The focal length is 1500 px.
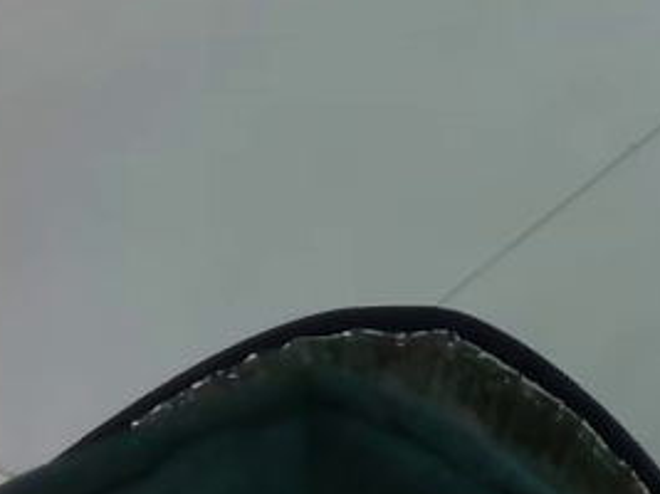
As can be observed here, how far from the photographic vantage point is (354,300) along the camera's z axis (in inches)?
25.80

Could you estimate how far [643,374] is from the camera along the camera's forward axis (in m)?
0.89

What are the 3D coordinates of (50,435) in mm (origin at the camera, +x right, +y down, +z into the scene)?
(-110, 75, 609)

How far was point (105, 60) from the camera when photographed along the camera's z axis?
1.568ft

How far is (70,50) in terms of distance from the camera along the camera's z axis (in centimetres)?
46.7

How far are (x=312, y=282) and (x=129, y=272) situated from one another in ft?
0.31

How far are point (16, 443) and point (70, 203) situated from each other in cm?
12.9

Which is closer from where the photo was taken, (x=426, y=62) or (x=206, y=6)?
(x=206, y=6)

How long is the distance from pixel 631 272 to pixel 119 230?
13.15 inches

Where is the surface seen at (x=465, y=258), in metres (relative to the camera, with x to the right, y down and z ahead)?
(0.061, 0.005, 0.680)

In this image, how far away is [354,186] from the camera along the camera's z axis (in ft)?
1.95

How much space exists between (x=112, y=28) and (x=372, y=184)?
160 mm

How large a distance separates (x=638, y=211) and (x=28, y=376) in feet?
1.04

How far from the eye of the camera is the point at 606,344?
831mm

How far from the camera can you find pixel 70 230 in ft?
1.73

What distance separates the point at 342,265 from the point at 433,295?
0.07 m

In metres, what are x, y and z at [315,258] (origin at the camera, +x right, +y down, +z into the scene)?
(-0.006, 0.005, 0.616)

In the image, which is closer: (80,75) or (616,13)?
(80,75)

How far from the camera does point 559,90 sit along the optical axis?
62.3 centimetres

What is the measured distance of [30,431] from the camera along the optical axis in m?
0.60
